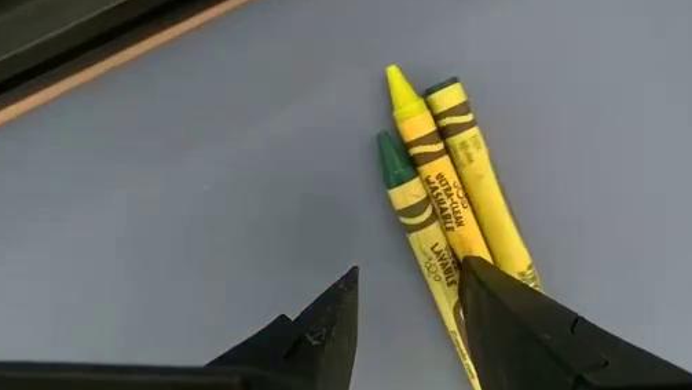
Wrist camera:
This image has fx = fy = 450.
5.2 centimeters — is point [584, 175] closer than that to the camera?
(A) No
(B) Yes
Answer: (A)
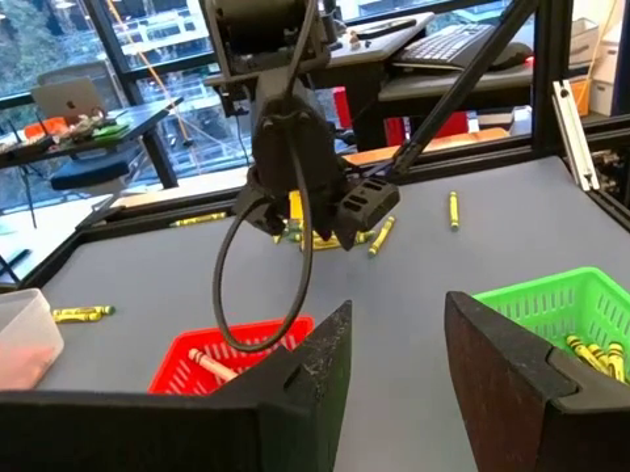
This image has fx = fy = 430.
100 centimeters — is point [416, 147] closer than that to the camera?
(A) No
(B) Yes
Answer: (B)
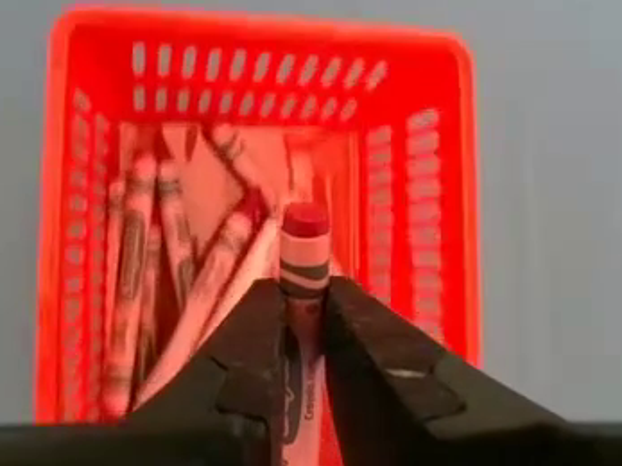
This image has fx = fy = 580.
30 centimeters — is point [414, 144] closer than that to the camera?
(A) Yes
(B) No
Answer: (A)
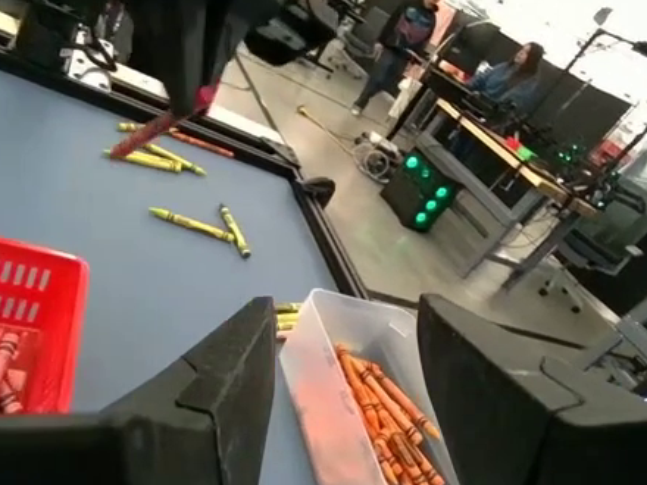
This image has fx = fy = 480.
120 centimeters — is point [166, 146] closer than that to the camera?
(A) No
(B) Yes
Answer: (B)
